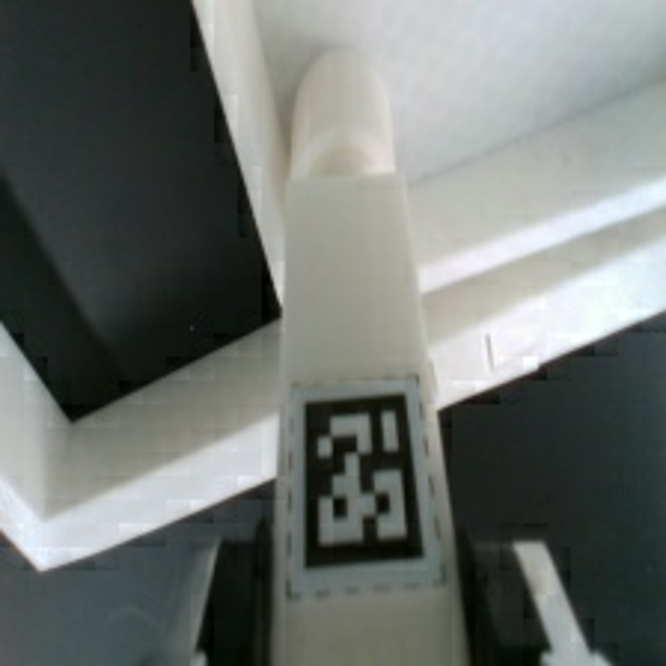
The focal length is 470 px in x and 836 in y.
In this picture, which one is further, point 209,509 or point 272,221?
point 209,509

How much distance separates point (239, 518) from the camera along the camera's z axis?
0.27m

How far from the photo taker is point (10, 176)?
0.559ft

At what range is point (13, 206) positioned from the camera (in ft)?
0.58

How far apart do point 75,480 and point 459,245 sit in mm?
175

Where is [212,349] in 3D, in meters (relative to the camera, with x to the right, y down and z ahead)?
(-0.056, 0.005, 0.209)

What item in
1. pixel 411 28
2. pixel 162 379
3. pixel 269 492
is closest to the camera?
pixel 411 28

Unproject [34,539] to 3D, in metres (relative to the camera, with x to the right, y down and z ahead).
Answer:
(-0.136, 0.054, 0.211)

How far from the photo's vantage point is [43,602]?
29.9cm

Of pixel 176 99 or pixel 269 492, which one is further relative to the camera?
pixel 269 492

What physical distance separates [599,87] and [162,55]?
0.482 ft

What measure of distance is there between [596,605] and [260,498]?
23.1cm

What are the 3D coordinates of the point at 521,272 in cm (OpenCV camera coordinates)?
(6.4, -1.1, 16.3)

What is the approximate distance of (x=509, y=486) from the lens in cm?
25.8

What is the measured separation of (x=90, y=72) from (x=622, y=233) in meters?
0.18

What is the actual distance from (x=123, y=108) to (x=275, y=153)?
0.171 ft

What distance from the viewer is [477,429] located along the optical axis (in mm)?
236

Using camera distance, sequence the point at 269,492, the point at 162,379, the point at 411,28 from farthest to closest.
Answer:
1. the point at 269,492
2. the point at 162,379
3. the point at 411,28

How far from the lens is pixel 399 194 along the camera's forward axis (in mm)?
103

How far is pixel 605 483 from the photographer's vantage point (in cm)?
25.8

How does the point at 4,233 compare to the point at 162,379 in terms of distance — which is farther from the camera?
the point at 162,379

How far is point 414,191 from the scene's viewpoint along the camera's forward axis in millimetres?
176

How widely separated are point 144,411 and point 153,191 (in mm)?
64
